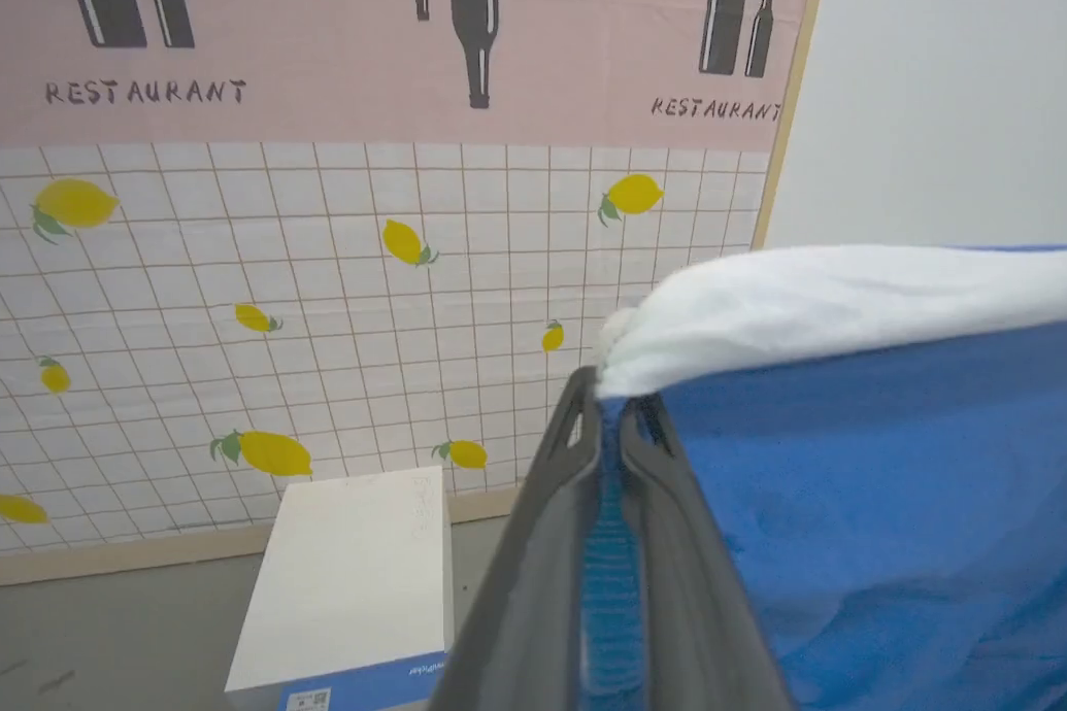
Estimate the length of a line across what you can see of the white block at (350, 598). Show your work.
Real span ≈ 22.5 cm
Opposite edges: (248, 611), (450, 586)
Span in the image = √((450 − 248)² + (611 − 586)²) = 204 px
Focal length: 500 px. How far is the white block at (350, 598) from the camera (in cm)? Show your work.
Depth = focal length × real span ÷ span in the image = 500 × 22.5 ÷ 204 = 55.1 cm
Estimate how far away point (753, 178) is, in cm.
65.3
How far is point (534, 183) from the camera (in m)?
0.582
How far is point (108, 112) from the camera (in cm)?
43.9
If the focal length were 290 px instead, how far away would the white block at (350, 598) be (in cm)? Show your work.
Depth = focal length × real span ÷ span in the image = 290 × 22.5 ÷ 204 = 32.0 cm
